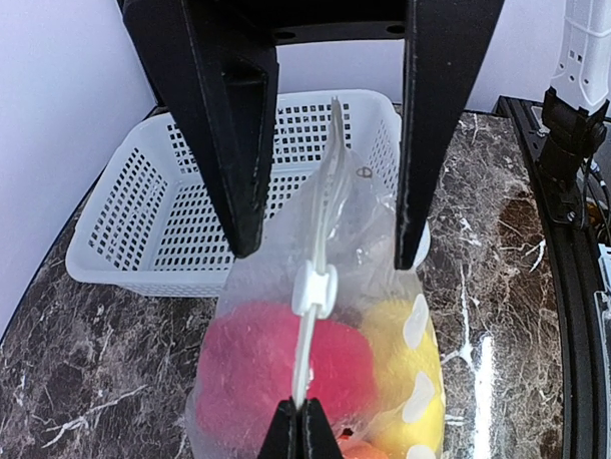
[request] Which would the camera see as farther away: pixel (479, 406) or pixel (268, 386)? Format: JSON
[reply] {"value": "pixel (479, 406)"}
[request] quick check: pixel (259, 344) or pixel (468, 444) closer to cam? Format: JSON
[reply] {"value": "pixel (259, 344)"}
[request] Which lies at the greater depth: pixel (182, 120) or pixel (263, 367)? Format: JSON
[reply] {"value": "pixel (263, 367)"}
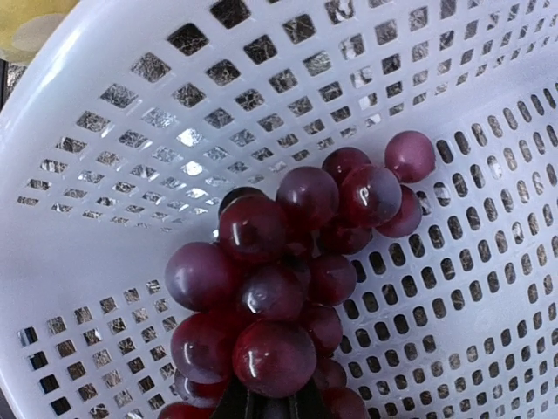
[request] Which would the camera see as farther away: pixel (445, 367) or pixel (22, 279)? Format: JSON
[reply] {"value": "pixel (445, 367)"}
[request] quick check: pixel (321, 43) or pixel (69, 236) closer to cam? Format: JSON
[reply] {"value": "pixel (321, 43)"}
[request] Which lies at the greater depth: pixel (284, 142) or pixel (46, 175)? Format: JSON
[reply] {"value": "pixel (284, 142)"}
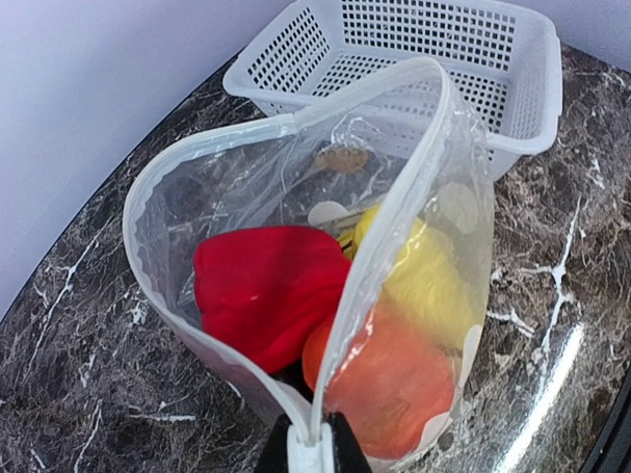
[request] Which would the camera see as farther away: pixel (585, 410) or pixel (127, 79)? Format: JSON
[reply] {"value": "pixel (127, 79)"}
[request] quick check: pixel (167, 132) or pixel (52, 446) closer to cam? Format: JSON
[reply] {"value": "pixel (52, 446)"}
[request] Which lies at the greater depth: pixel (555, 82) or pixel (204, 29)? Format: JSON
[reply] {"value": "pixel (204, 29)"}
